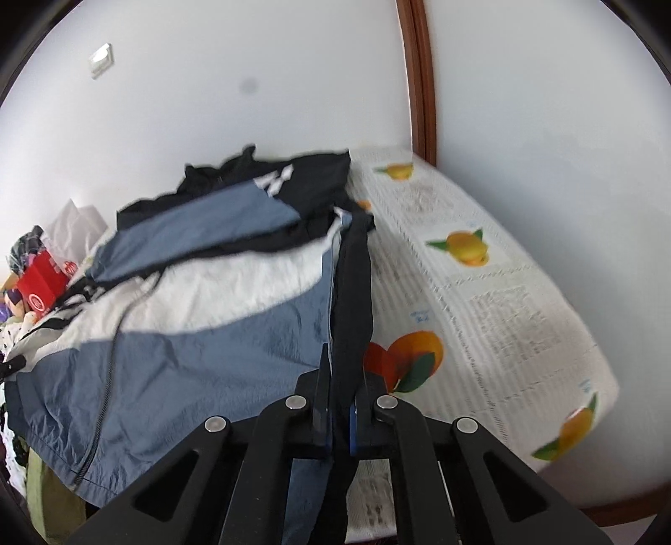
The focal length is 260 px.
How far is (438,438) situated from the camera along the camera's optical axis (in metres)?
0.062

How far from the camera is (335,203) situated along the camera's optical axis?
32.3cm

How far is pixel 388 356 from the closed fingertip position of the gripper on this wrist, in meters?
0.071

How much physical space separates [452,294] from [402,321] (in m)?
0.055

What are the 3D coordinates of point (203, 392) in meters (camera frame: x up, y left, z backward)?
(-0.081, 0.098, -0.158)

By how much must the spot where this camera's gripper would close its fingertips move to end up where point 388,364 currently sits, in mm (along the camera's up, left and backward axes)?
(-25, -36, -52)

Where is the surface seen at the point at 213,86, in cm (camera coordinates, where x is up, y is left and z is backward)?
(49.3, 31.6, -46.3)

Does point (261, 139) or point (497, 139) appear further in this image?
point (261, 139)

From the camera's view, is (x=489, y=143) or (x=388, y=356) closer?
(x=388, y=356)

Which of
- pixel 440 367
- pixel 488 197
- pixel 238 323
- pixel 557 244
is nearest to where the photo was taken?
pixel 440 367

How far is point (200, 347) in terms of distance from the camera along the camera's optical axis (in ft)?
0.640

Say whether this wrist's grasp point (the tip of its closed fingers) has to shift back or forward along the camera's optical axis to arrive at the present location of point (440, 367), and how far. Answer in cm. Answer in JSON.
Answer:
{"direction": "forward", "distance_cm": 4.2}

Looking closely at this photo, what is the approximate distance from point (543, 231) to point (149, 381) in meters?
0.548

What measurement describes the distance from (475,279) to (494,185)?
0.323 meters

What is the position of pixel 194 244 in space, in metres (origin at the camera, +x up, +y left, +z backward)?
(0.048, 0.190, -0.305)

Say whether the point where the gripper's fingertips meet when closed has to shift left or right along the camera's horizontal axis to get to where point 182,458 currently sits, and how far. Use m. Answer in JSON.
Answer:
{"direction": "left", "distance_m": 0.042}

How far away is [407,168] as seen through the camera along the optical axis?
0.461 m

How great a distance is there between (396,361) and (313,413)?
123 millimetres

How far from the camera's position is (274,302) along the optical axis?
22.8cm

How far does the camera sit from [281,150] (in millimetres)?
612

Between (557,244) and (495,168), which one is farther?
(495,168)

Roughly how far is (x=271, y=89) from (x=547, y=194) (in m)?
0.640

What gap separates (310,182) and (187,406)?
0.327 m

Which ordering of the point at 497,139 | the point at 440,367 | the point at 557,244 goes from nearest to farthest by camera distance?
1. the point at 440,367
2. the point at 557,244
3. the point at 497,139

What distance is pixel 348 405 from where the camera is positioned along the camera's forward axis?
0.081 m

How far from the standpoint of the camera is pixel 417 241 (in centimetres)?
28.4

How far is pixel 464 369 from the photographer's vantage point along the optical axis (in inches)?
6.53
